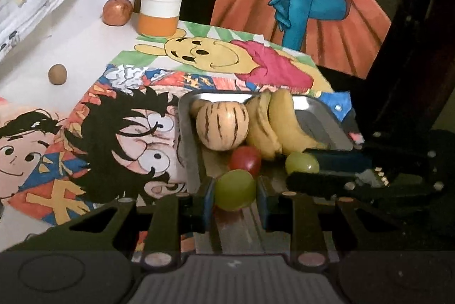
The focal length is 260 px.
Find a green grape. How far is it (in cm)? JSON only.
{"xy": [235, 188], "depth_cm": 15.2}
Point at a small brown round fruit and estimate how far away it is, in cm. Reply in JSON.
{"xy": [117, 10], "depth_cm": 45.7}
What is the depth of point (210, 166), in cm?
23.9
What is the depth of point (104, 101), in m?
0.28
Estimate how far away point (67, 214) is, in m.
0.15
